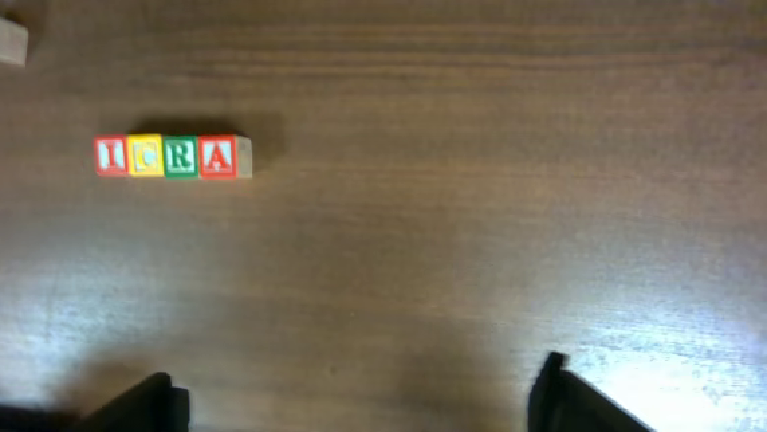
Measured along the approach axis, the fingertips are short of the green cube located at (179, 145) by 25.5 cm.
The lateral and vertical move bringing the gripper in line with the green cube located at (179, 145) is 11.8 cm left and 0.0 cm up.
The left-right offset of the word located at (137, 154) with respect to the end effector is 15.4 cm left.
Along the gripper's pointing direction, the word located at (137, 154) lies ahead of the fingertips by 25.9 cm.
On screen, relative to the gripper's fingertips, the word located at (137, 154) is higher.
